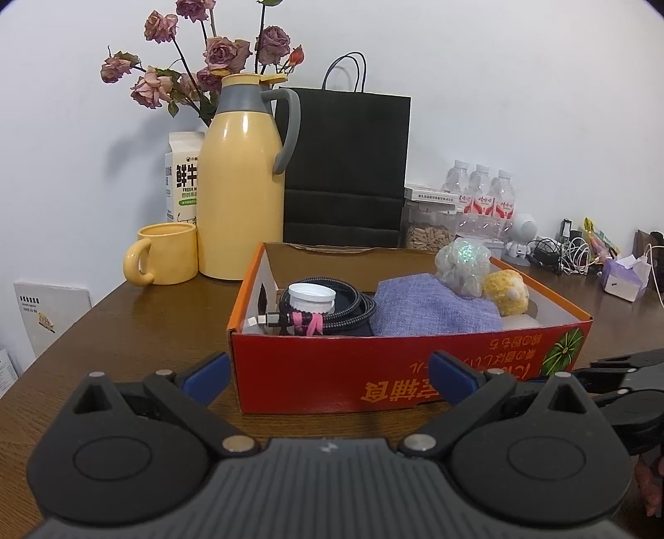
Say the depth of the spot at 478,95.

Around 60.0 centimeters

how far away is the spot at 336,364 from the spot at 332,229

Around 41.6 centimeters

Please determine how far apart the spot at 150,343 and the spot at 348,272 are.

Around 26.2 centimeters

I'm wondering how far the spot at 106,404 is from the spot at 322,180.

Around 53.6 centimeters

